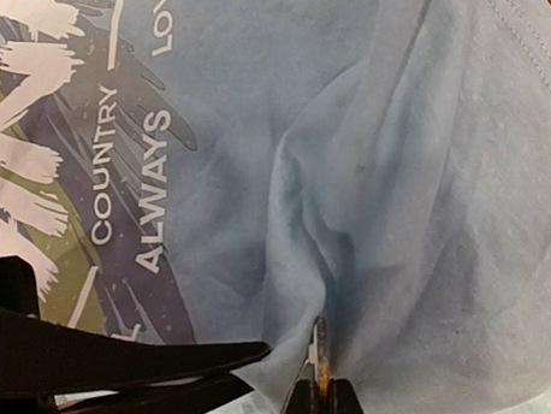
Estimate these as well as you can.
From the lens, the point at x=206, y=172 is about 15 centimeters away.
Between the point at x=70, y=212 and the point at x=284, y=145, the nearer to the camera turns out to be the point at x=284, y=145.
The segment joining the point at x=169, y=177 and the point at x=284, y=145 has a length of 5 centimeters.
